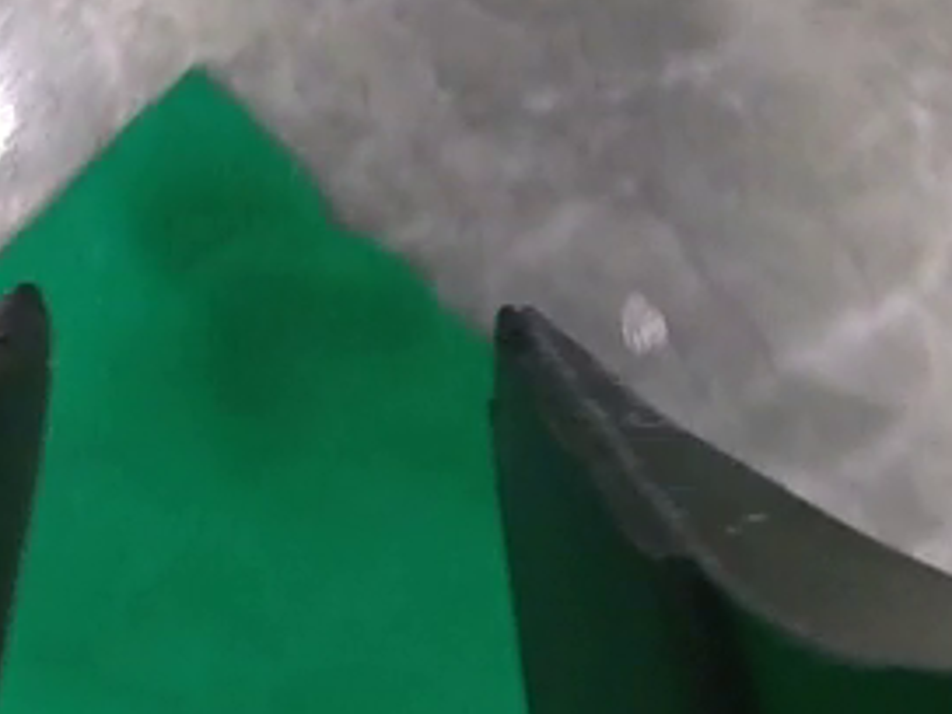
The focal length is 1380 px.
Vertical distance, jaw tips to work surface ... 1.5 inches
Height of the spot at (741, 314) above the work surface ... 0.0 inches
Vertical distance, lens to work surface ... 6.9 inches
